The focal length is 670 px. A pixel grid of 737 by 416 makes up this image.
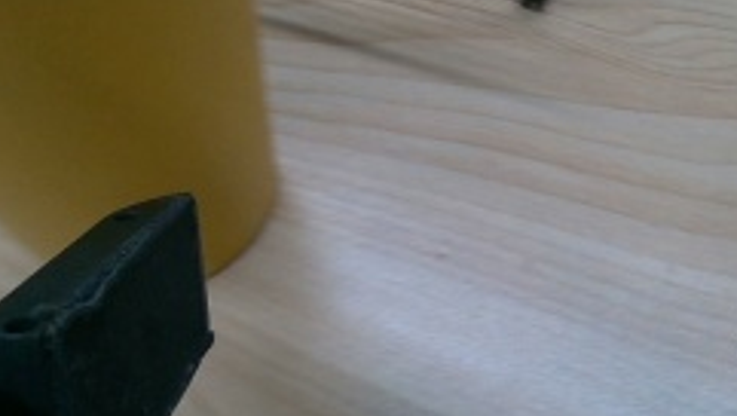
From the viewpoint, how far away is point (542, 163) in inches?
6.63

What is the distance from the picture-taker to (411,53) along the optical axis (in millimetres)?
196

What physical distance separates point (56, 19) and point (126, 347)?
0.045 meters

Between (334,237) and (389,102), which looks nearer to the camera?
(334,237)

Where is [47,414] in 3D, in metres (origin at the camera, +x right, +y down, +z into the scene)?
(-0.029, 0.019, 0.062)

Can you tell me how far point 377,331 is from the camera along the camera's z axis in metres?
0.145

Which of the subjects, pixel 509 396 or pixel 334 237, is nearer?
pixel 509 396

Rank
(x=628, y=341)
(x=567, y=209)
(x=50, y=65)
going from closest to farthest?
(x=50, y=65), (x=628, y=341), (x=567, y=209)

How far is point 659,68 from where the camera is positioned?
185mm

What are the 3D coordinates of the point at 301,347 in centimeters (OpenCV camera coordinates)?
(-1.4, 3.0, 14.4)

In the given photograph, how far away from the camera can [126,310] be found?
73 millimetres

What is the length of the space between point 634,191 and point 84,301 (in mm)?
134

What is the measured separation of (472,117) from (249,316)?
0.258ft

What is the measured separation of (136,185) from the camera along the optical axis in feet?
0.402

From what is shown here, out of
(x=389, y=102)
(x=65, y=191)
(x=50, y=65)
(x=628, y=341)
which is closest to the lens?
(x=50, y=65)

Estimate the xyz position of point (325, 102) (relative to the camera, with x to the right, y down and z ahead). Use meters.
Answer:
(-0.011, -0.029, 0.187)

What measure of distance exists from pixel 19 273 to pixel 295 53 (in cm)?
9.3

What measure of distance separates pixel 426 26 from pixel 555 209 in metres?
0.075

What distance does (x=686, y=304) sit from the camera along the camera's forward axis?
14.3cm

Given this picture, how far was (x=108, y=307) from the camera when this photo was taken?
6.9 centimetres

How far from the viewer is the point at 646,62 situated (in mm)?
187

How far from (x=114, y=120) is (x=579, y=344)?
100 mm

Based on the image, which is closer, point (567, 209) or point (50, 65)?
point (50, 65)
